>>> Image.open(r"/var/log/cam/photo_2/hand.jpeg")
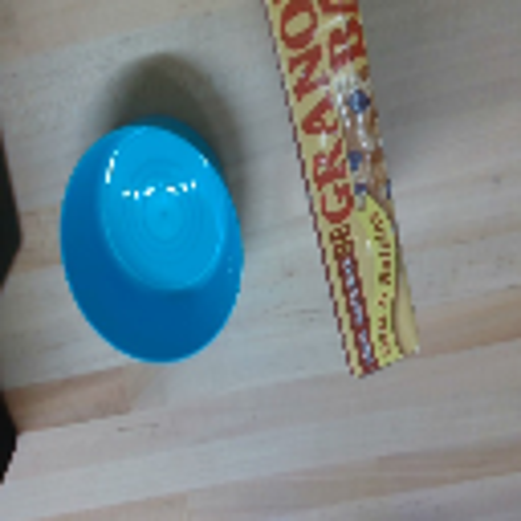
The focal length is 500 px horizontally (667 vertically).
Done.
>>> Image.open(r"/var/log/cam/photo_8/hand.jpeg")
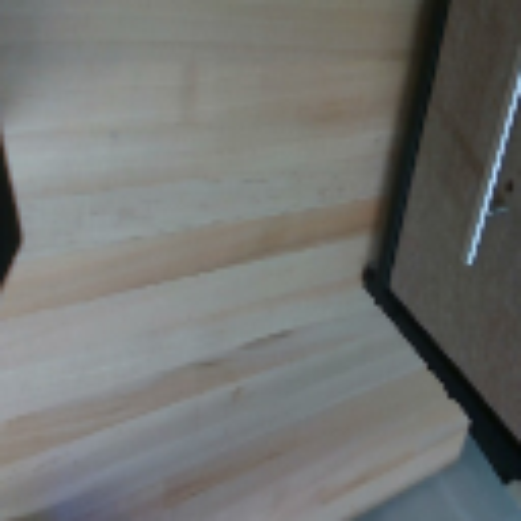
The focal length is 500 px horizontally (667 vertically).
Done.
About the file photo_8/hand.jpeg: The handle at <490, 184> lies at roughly 44.8 cm from the camera.
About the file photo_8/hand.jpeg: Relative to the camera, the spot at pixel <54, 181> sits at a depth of 35.9 cm.
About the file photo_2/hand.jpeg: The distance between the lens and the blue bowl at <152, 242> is 34.6 cm.
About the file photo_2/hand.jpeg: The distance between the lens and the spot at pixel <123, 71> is 32.1 cm.
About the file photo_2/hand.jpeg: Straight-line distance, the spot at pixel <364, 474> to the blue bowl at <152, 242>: 22.1 cm.
